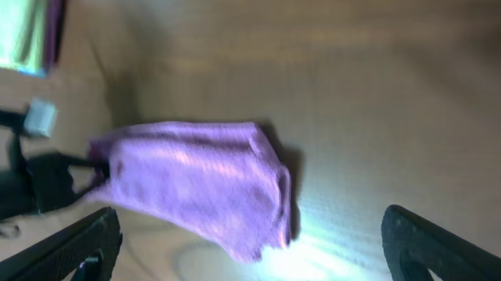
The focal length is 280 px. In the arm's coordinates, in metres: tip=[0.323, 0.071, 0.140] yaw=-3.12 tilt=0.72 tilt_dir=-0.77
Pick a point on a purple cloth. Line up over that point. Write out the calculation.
Purple cloth: at (200, 174)
Where the gripper would land: (345, 181)
Offset right in the image ≈ -0.146 m
Offset up in the image ≈ -0.004 m
Image right, in the arm's axes = (cos(yaw), sin(yaw)) = (cos(-3.12), sin(-3.12)) = (-1.000, -0.022)
Image up, in the arm's axes = (-sin(yaw), cos(yaw)) = (0.022, -1.000)
Move = offset right × image right + offset up × image up = -0.146 × (-1.000, -0.022) + (-0.004) × (0.022, -1.000) = (0.146, 0.007) m
New position = tip + move = (0.323, 0.071) + (0.146, 0.007) = (0.469, 0.078) m
Distance to move = √(0.146² + 0.007²) = 0.146 m
Lined up already (within 0.02 m)? 0.146 ≥ 0.02, so no
